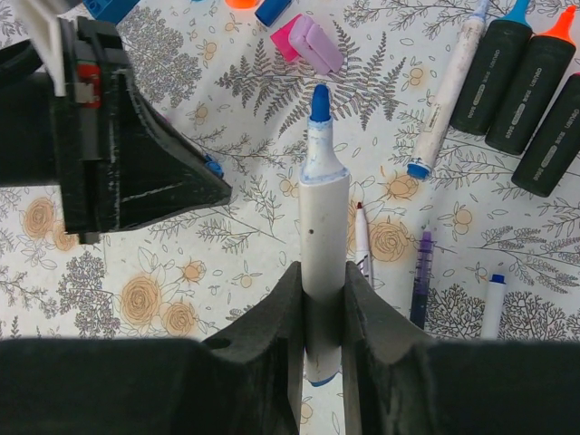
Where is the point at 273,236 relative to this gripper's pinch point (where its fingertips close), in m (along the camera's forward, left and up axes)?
(0.146, 0.025, 0.006)

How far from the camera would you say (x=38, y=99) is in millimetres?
192

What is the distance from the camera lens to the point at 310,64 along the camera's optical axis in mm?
296

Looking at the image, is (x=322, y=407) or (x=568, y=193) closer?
(x=568, y=193)

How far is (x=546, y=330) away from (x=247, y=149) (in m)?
0.242

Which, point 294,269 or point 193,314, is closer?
point 294,269

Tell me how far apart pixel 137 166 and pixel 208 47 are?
17.1 centimetres

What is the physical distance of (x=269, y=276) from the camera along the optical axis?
11.39 inches

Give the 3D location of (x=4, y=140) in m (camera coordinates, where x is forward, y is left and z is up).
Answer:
(0.189, 0.129, 0.035)

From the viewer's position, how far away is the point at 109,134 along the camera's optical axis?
0.199 metres

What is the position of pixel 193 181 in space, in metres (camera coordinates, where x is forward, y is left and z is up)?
(0.259, 0.061, 0.023)

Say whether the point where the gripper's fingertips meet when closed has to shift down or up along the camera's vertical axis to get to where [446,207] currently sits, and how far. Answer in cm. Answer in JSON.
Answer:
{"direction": "up", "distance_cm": 2.6}

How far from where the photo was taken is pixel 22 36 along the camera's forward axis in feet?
1.489

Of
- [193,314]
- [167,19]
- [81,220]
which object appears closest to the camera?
[81,220]

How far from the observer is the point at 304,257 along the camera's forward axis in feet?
0.370

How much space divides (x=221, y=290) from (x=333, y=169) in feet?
0.729

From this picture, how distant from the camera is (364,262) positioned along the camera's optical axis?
256mm

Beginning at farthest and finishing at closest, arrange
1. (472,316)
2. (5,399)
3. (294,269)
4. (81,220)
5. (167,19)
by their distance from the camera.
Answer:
1. (167,19)
2. (472,316)
3. (81,220)
4. (294,269)
5. (5,399)

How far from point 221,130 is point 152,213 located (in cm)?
10.7

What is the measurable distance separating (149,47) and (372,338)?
1.255 feet

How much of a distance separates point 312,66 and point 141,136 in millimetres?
151

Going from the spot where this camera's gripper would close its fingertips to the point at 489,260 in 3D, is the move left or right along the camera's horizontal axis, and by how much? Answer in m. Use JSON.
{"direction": "right", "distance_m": 0.112}

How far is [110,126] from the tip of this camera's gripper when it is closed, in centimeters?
12.7

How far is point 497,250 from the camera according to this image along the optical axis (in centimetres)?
23.3

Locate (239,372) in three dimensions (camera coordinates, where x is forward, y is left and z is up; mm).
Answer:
(46, 6, -18)

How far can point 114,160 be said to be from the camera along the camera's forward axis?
208 mm

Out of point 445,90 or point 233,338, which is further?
point 445,90
